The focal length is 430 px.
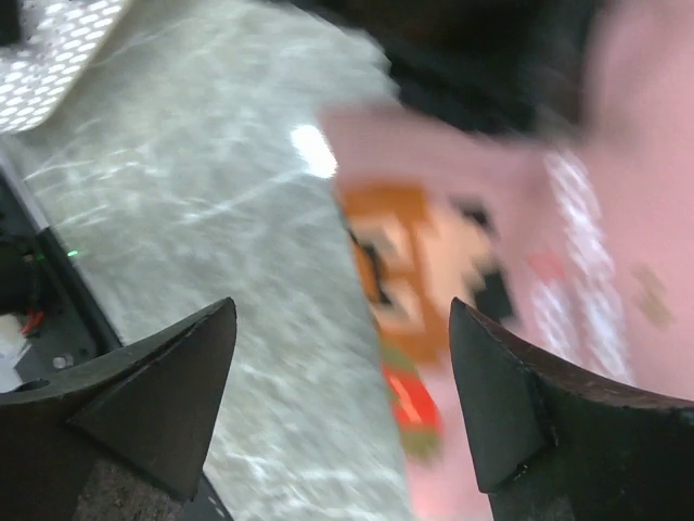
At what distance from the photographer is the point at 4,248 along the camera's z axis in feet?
1.15

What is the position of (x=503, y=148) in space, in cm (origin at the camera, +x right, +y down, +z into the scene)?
(7.2, -5.3, 20.5)

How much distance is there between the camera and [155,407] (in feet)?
0.30

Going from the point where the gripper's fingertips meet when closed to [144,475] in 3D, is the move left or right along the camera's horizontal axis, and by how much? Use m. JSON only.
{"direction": "left", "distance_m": 0.038}

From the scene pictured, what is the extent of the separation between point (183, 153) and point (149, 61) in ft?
0.23

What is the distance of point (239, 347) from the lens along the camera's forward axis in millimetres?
307

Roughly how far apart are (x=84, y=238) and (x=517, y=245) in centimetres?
33.6

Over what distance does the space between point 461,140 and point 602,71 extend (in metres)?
0.07

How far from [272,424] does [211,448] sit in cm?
6.4

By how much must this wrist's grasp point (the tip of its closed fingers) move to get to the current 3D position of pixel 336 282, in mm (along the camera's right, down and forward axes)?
(-7, -3, 123)

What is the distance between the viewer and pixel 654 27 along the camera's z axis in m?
0.18

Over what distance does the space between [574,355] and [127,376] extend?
201mm

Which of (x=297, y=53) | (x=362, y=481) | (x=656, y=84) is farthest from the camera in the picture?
(x=362, y=481)

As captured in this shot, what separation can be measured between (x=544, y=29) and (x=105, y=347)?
378 millimetres

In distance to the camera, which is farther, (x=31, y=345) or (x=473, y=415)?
(x=31, y=345)

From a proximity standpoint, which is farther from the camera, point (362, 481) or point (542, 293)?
point (362, 481)

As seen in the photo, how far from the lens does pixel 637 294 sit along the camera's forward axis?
0.20m

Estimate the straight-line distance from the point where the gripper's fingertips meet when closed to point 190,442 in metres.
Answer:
0.06

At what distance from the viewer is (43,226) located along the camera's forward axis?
1.200ft

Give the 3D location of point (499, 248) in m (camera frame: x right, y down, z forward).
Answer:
(0.071, -0.005, 0.211)

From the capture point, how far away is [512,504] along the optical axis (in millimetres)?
90

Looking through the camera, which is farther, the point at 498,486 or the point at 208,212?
the point at 208,212

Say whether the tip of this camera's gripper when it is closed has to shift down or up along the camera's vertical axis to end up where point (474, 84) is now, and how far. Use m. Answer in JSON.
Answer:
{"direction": "up", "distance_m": 0.074}

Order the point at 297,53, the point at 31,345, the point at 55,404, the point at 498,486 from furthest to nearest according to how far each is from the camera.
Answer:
the point at 31,345 → the point at 297,53 → the point at 498,486 → the point at 55,404

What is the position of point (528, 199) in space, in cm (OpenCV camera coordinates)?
(8.4, -2.9, 20.6)

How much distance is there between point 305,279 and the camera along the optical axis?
280 mm

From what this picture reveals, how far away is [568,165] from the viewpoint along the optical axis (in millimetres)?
199
